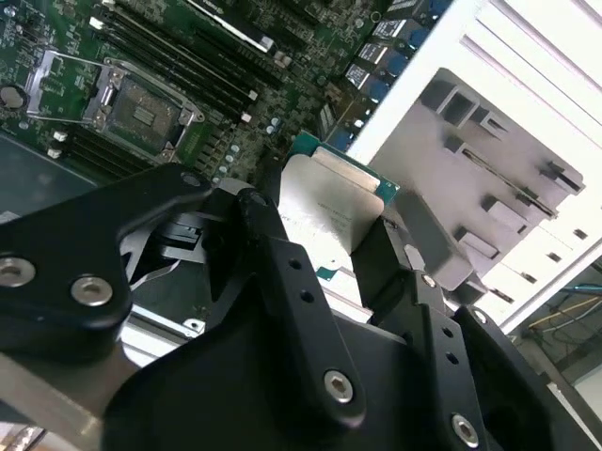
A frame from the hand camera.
> Is the surface at column 351, row 125 more in the foreground than the surface at column 101, row 129?
yes
> At what distance from the camera does the surface at column 559, row 144 appear?
0.402 m
> Is the surface at column 126, row 79 less than 0.1 m away from where the picture was taken?
no
> How do the surface at column 530, row 117 and the surface at column 293, row 363 compare, which is closer to the camera?
the surface at column 293, row 363
> distance camera the surface at column 600, row 173
0.418 m
> How far are the surface at column 559, row 144 and the surface at column 600, row 173 from each other?
0.067 m
